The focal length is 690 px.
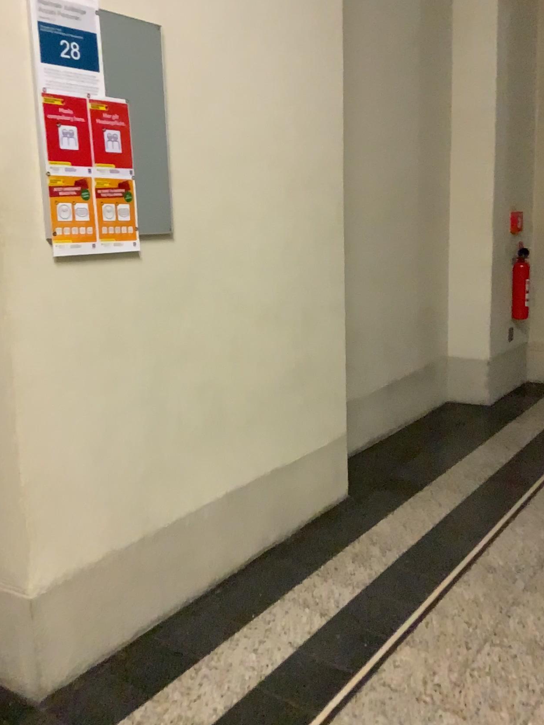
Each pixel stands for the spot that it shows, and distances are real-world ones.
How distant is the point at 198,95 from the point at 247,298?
72 centimetres

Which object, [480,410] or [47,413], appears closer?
[47,413]

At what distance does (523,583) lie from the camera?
2.41 m

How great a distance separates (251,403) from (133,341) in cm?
66

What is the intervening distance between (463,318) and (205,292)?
2.72 meters

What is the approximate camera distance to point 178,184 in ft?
7.08

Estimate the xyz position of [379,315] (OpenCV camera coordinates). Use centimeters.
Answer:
(60, -27, 391)

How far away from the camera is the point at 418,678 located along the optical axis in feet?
6.34

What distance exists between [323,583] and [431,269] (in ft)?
8.34

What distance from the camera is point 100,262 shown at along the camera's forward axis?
6.36ft

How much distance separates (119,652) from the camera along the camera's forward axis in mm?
2106

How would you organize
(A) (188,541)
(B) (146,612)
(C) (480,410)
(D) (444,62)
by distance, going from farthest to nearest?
(C) (480,410) > (D) (444,62) > (A) (188,541) > (B) (146,612)

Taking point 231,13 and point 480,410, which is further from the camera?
point 480,410

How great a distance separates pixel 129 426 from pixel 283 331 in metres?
0.85

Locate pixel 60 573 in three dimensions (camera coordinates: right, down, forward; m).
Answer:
(-0.59, 0.59, 1.94)

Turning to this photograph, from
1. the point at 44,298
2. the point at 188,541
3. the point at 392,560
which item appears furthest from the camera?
the point at 392,560

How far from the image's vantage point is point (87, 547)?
6.61 ft

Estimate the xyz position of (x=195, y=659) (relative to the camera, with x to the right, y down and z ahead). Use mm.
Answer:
(-223, 859, 2043)

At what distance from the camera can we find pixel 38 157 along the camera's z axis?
5.57 feet

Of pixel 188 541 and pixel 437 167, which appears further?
pixel 437 167

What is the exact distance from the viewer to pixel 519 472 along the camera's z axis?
340cm

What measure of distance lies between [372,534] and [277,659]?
2.87 ft

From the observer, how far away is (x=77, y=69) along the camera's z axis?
1.78 m
